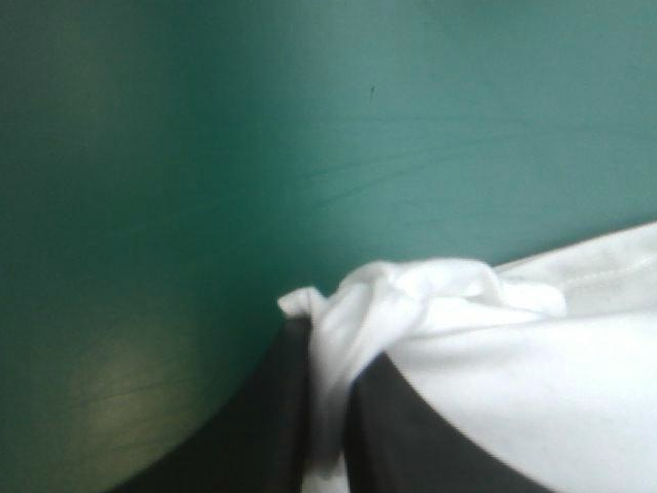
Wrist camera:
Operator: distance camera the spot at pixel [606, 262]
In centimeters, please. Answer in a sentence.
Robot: Looking through the camera, the spot at pixel [606, 262] is about 17.2 cm away.
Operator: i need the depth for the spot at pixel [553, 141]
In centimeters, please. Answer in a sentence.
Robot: Looking through the camera, the spot at pixel [553, 141] is about 17.8 cm away.
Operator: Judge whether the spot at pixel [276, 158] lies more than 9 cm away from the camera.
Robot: Yes.
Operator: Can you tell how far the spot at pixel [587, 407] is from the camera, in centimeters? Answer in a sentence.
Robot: The spot at pixel [587, 407] sits 15.9 cm from the camera.
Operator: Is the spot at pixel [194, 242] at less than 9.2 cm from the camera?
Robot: No.
